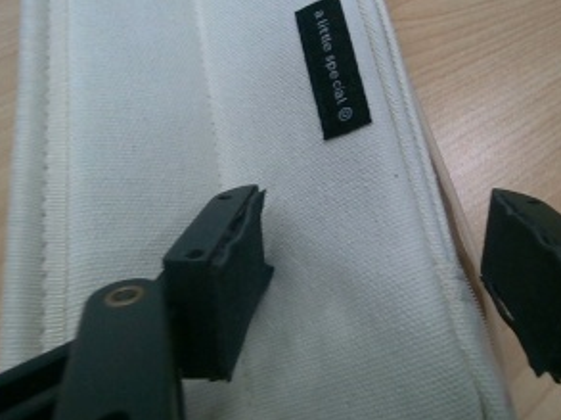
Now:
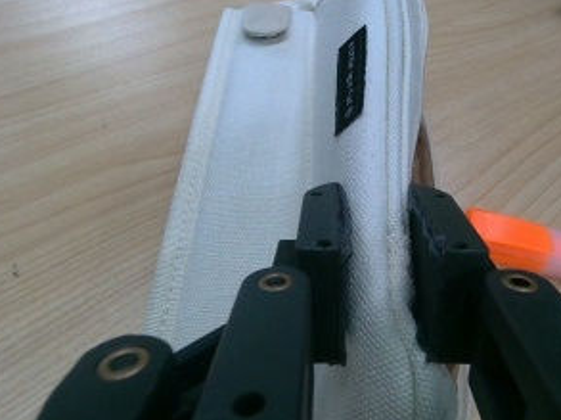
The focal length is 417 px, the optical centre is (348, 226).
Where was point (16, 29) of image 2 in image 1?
out of view
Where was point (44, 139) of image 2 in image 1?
out of view
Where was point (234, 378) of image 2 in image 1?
on the gripper
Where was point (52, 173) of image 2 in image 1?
out of view
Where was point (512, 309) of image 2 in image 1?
on the gripper
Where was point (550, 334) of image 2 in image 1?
on the gripper
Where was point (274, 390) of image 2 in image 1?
on the gripper
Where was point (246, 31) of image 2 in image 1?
out of view
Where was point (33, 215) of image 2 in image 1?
out of view
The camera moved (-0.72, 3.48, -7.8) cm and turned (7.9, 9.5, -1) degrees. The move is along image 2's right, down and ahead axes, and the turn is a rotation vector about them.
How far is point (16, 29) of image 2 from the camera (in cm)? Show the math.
Same point in image 1: out of view, so can't triangulate
Estimated depth ≈ 22.0 cm
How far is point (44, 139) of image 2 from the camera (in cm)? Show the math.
Same point in image 1: out of view, so can't triangulate
Estimated depth ≈ 19.1 cm
